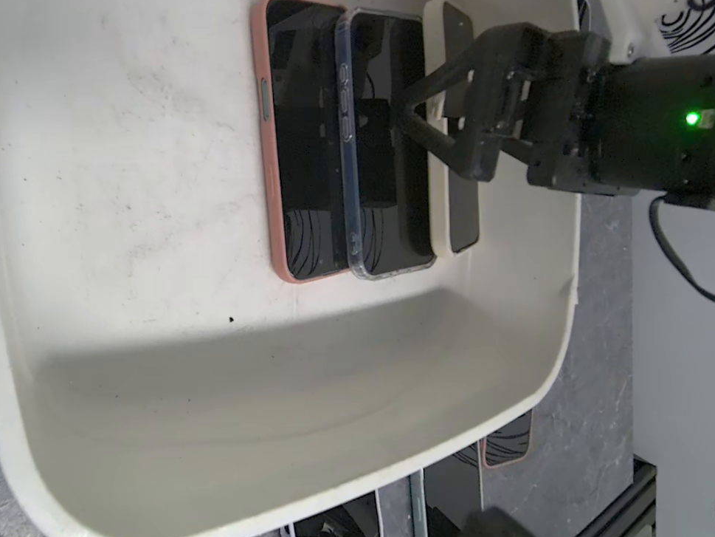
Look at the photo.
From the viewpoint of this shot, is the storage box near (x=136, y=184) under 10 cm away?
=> no
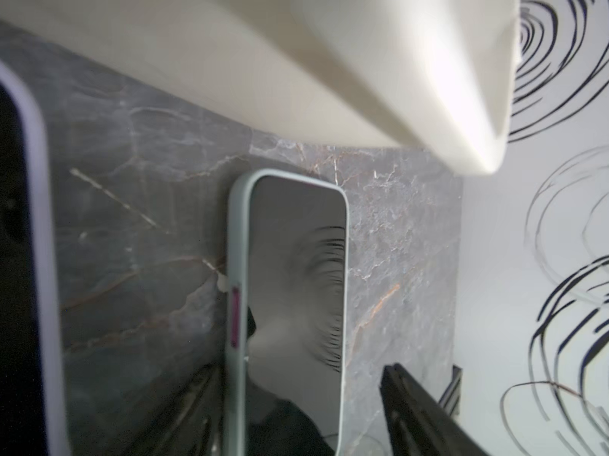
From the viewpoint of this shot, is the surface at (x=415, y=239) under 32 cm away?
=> yes
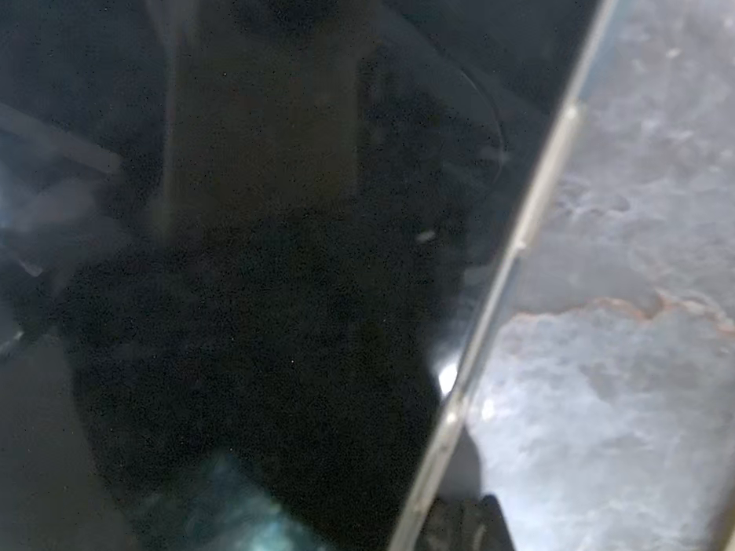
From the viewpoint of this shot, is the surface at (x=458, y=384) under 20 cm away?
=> yes
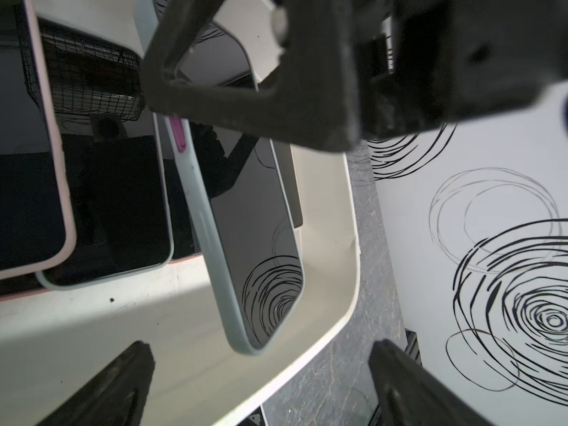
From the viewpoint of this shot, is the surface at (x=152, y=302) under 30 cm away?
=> yes
